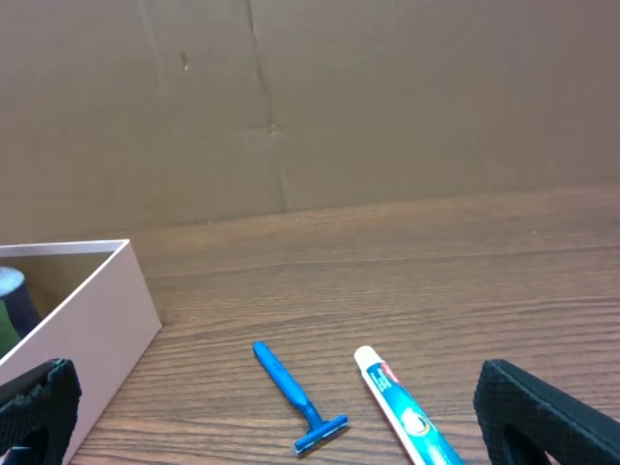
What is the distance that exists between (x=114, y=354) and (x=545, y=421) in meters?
0.349

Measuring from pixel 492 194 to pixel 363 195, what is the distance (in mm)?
176

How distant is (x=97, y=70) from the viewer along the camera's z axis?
21.83 inches

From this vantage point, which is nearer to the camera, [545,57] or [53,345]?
[53,345]

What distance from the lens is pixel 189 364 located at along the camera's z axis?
36.9cm

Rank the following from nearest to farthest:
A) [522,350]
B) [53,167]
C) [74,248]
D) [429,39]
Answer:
[522,350]
[74,248]
[429,39]
[53,167]

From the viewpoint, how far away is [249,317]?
0.422m

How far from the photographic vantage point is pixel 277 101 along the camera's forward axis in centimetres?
56.8

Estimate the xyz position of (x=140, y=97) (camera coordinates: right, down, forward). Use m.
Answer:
(-0.240, -0.191, 0.570)

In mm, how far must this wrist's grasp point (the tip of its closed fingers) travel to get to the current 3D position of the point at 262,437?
230

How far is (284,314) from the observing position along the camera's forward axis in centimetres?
42.0

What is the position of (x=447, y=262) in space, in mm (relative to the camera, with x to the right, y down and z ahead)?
(147, 33, 466)

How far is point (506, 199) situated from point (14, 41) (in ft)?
2.317

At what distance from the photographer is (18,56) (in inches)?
21.57

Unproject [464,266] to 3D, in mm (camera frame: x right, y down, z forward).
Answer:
(160, 36, 454)

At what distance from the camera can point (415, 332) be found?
374 mm

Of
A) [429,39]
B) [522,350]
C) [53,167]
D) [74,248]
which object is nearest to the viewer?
[522,350]

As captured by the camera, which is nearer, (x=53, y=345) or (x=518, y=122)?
(x=53, y=345)

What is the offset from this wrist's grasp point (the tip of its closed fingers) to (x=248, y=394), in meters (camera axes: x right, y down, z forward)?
(-0.040, 0.095, 0.237)

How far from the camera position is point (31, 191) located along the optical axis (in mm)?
644

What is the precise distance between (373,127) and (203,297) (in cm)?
32.1

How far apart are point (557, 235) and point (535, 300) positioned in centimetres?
13.0

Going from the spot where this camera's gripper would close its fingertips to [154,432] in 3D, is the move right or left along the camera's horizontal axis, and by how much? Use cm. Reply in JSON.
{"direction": "left", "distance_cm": 10.9}

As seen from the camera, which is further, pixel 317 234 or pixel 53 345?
pixel 317 234

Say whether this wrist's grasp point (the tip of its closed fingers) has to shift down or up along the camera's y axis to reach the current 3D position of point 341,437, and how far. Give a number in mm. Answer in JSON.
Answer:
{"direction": "down", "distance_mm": 106}

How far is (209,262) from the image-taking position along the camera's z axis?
532 millimetres

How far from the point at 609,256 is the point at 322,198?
345 mm
